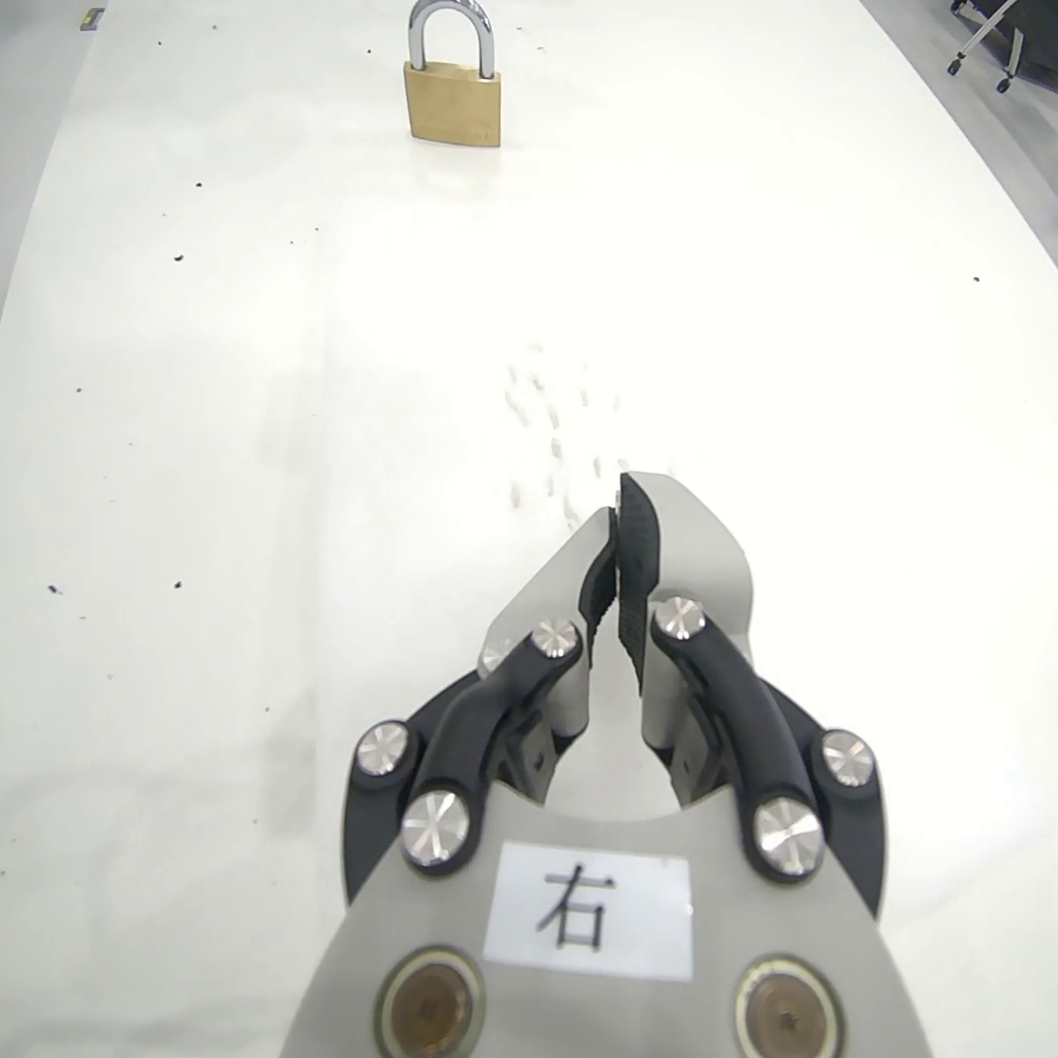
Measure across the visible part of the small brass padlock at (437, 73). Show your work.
Physical span ≈ 4.3 cm
Opposite edges: (404, 73), (496, 73)
Span in the image = 496 − 404 = 92 px
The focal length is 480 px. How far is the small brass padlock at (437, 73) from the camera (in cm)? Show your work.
Distance from the camera = focal length × physical span ÷ span in the image = 480 × 4.3 ÷ 92 = 22.4 cm
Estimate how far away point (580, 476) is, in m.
0.187
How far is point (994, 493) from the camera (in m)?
0.231
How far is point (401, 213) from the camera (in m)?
0.219
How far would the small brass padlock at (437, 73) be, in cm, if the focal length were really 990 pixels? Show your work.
Distance from the camera = focal length × physical span ÷ span in the image = 990 × 4.3 ÷ 92 = 46.3 cm
